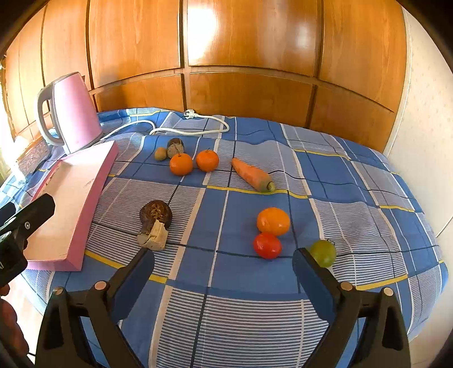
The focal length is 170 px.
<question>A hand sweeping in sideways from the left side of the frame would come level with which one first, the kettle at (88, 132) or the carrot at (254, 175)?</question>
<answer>The kettle</answer>
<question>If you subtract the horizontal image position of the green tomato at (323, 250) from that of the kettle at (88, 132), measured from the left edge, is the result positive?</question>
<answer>No</answer>
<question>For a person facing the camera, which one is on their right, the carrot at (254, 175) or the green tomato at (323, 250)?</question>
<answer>The carrot</answer>
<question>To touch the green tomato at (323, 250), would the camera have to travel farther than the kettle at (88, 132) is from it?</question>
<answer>No</answer>
